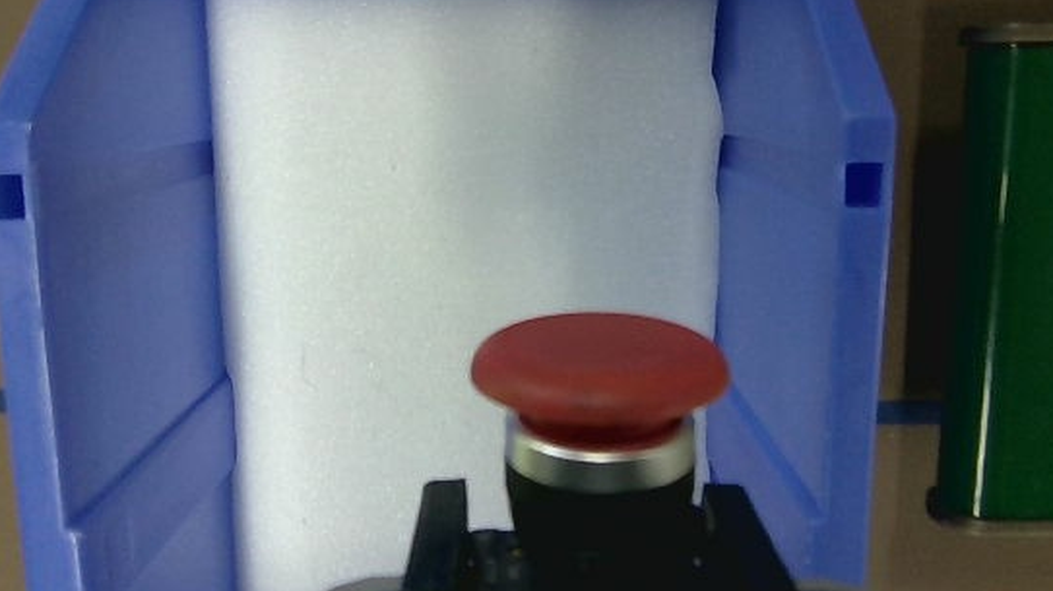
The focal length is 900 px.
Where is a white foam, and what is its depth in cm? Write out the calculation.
Position in the image: (454, 159)
Edges: (225, 315), (715, 292)
Apparent span = √((715 - 225)² + (315 - 292)²) = 491 px
Physical span ≈ 17.1 cm
Distance from the camera = focal length · physical span / apparent span = 900 · 17.1 / 491 = 31.3 cm
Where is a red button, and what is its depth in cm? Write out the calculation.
Position in the image: (588, 380)
Edges: (474, 380), (728, 380)
Apparent span = 728 - 474 = 254 px
Physical span ≈ 3.7 cm
Distance from the camera = focal length · physical span / apparent span = 900 · 3.7 / 254 = 13.1 cm
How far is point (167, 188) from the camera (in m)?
0.27
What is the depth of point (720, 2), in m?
0.30
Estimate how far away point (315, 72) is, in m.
0.30
